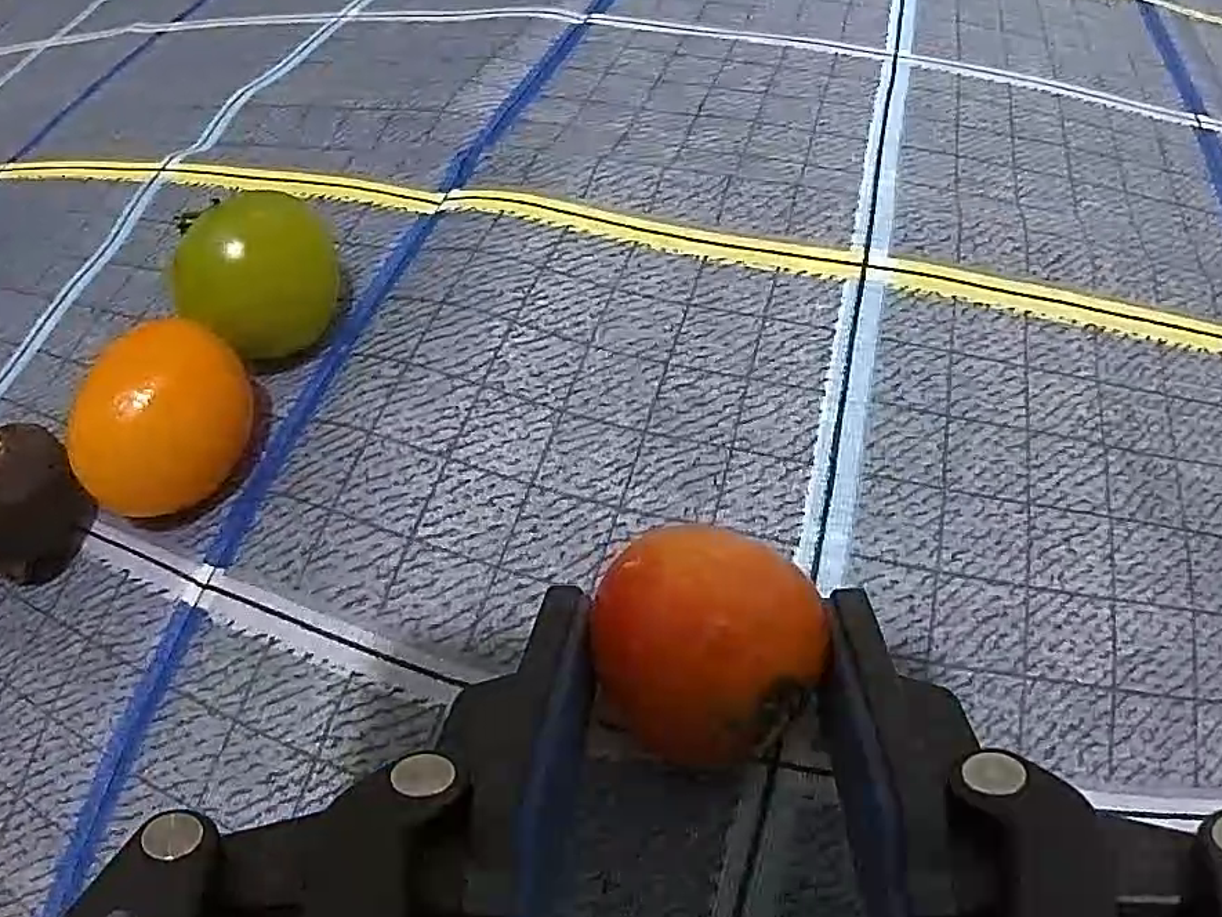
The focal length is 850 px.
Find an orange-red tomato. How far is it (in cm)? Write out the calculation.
Location: (711, 638)
Edges: (611, 564), (788, 716)
Size in the image = √((788 − 611)² + (716 − 564)²) = 233 px
Real size ≈ 3.0 cm
Distance from the camera = focal length × real size / size in the image = 850 × 3.0 / 233 = 10.9 cm
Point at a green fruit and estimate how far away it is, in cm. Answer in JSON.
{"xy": [260, 276], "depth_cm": 14.8}
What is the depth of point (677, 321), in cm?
17.3
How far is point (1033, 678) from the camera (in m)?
0.123
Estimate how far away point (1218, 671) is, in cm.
12.0
